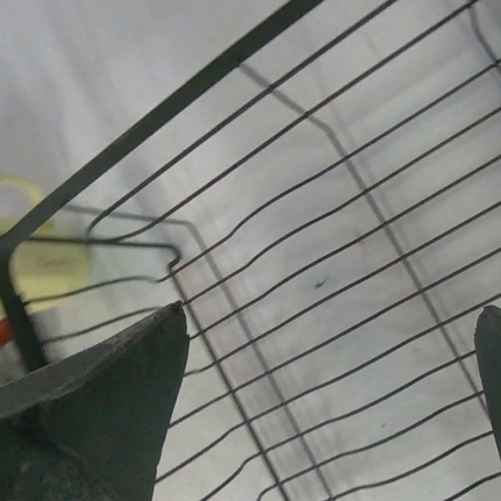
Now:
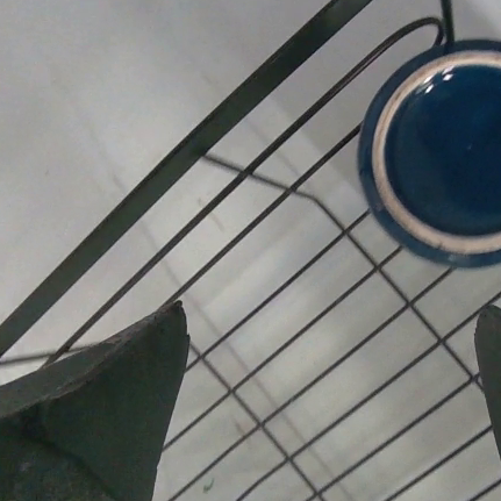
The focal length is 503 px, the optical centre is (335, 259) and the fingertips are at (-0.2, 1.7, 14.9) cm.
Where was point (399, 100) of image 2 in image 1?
out of view
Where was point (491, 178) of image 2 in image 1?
out of view
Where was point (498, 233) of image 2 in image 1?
out of view
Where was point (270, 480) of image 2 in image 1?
[378, 276]
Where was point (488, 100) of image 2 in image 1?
out of view
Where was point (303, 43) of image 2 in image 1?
out of view
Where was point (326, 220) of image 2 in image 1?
[481, 52]
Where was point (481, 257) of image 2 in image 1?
out of view
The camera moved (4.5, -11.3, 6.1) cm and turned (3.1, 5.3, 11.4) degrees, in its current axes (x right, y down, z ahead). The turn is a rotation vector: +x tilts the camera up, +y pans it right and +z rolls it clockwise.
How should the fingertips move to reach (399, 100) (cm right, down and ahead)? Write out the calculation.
Match in image 1: out of view, so can't triangulate
Depth by eye ~ 18.0 cm
Right of the camera = (x - centre x) * depth / focal length = (399 - 335) * 18.0 / 503 = 2.3 cm
Down from the camera = (y - centre y) * depth / focal length = (100 - 259) * 18.0 / 503 = -5.7 cm
Offset = (right, down, depth) - fingertips = (2.3, -5.7, 18.0) - (-0.2, 1.7, 14.9) = (2.5, -7.4, 3.1) cm
Would the fingertips close on that exact spot? no
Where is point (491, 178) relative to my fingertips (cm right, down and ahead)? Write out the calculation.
Match in image 1: out of view, so can't triangulate
Depth by eye ~ 18.0 cm
Right of the camera = (x - centre x) * depth / focal length = (491 - 335) * 18.0 / 503 = 5.6 cm
Down from the camera = (y - centre y) * depth / focal length = (178 - 259) * 18.0 / 503 = -2.9 cm
Offset = (right, down, depth) - fingertips = (5.6, -2.9, 18.0) - (-0.2, 1.7, 14.9) = (5.8, -4.6, 3.1) cm
Would the fingertips close on that exact spot? no
